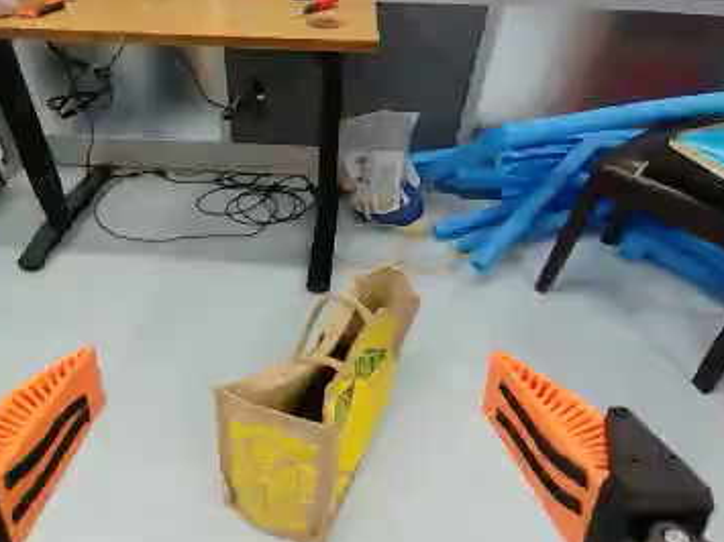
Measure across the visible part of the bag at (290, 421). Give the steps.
True span ≈ 46.5 cm
Opposite edges: (249, 519), (347, 290)
Span in the image = √((347 - 249)² + (519 - 290)²) = 249 px
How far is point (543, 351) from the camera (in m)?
1.26
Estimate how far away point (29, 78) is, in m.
1.60
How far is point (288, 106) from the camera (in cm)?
171.3
